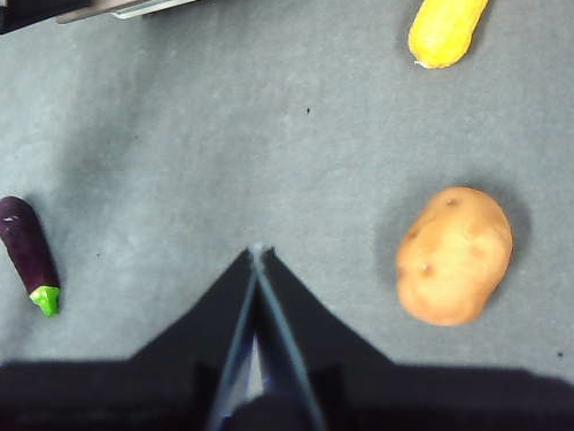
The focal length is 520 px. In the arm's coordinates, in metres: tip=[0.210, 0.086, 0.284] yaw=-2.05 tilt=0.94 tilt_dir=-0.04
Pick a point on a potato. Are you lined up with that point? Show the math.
Potato: pixel (455, 256)
Spot straight below the gripper: (462, 357)
Error right in the picture ≈ 0.014 m
Error up in the picture ≈ 0.053 m
Picture right, in the arm's axes = (cos(yaw), sin(yaw)) = (cos(-2.05), sin(-2.05)) = (-0.461, -0.887)
Picture up, in the arm's axes = (-sin(yaw), cos(yaw)) = (0.887, -0.461)
Move = error right × picture right + error up × picture up = 0.014 × (-0.461, -0.887) + 0.053 × (0.887, -0.461) = (0.041, -0.037) m
Goal = tip + move = (0.210, 0.086) + (0.041, -0.037) = (0.251, 0.049) m
Distance to move = √(0.041² + (-0.037)²) = 0.055 m
Lined up (within 0.02 m)? 0.055 ≥ 0.02, so no
